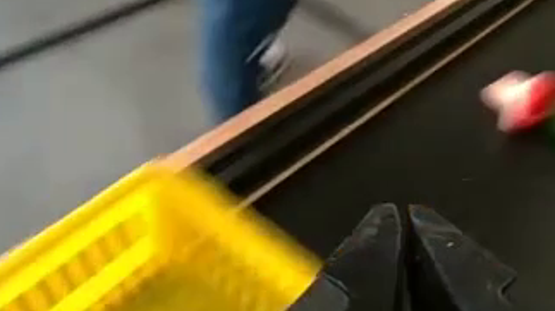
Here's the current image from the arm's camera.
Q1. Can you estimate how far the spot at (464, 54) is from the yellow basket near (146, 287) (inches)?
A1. 9.2 in

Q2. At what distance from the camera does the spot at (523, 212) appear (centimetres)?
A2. 25.5 cm

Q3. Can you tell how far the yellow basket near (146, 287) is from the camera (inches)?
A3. 8.7 in

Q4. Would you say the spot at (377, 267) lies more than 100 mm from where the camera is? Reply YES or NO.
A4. NO

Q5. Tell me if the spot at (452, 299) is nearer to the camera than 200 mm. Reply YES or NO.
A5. YES

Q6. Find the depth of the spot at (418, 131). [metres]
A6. 0.291 m

